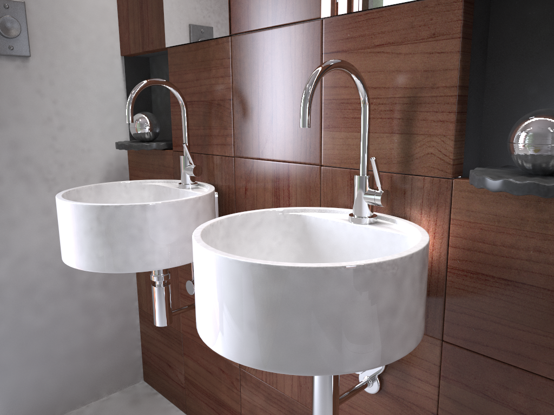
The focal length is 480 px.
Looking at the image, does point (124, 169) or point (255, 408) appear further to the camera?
point (124, 169)

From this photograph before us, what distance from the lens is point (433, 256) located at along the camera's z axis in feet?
3.02

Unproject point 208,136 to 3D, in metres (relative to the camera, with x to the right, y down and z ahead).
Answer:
(-0.20, -0.21, 1.39)

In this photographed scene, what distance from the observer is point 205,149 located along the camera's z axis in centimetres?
141

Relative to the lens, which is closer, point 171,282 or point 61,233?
point 61,233

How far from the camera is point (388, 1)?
91 centimetres

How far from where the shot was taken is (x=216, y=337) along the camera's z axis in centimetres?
75

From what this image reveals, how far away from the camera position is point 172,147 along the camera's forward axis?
154 centimetres

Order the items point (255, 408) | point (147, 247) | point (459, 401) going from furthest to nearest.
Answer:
1. point (255, 408)
2. point (147, 247)
3. point (459, 401)

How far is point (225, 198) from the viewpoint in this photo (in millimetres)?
1374

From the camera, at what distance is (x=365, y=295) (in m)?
0.68

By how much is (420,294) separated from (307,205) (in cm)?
44

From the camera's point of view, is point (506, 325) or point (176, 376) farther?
point (176, 376)

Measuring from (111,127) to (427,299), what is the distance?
4.16 ft

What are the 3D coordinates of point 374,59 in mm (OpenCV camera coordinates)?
(193, -295, 954)

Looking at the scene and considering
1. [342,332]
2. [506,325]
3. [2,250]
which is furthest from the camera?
[2,250]

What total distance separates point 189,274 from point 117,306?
1.44 ft

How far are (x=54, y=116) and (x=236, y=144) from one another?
692 mm

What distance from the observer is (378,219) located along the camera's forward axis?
98cm

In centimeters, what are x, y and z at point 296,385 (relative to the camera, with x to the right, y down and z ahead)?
(5, 47, 127)

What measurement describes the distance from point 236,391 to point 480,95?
42.9 inches

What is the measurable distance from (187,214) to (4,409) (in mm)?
1033

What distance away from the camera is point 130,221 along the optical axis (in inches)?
44.1
